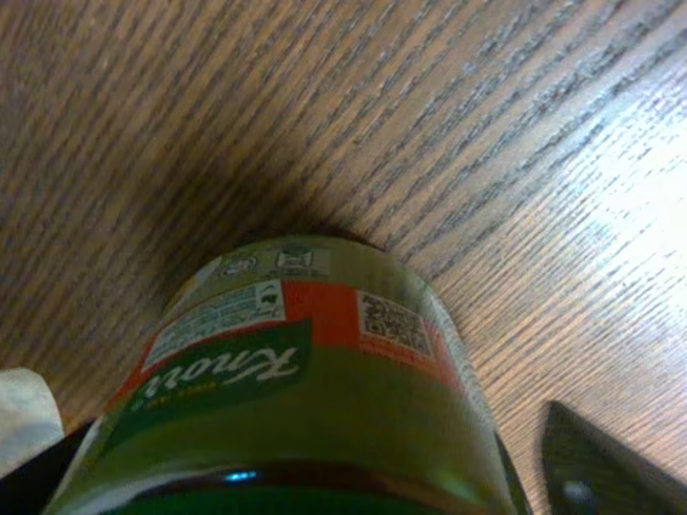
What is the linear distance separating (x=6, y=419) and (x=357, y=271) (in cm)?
9.4

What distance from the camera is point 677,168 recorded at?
93 millimetres

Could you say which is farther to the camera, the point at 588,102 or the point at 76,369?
the point at 76,369

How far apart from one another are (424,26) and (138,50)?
0.168ft

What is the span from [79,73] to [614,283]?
0.118 metres

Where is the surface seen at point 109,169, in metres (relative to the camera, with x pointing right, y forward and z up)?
(-0.046, 0.092, 0.017)

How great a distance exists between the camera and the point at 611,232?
99 mm

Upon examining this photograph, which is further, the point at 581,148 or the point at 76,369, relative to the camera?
the point at 76,369

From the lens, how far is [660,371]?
0.116 meters

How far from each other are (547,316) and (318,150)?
0.065 metres

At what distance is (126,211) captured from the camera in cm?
9.5

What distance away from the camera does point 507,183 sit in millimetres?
94

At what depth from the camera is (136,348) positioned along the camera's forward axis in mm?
110

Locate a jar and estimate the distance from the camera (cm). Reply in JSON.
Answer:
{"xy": [307, 386], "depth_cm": 5.5}

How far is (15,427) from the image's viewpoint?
0.357ft

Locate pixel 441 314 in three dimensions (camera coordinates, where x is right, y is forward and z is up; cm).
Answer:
(2.1, 9.8, -1.2)

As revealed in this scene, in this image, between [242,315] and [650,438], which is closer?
[242,315]

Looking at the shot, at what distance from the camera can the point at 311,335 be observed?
6.3cm
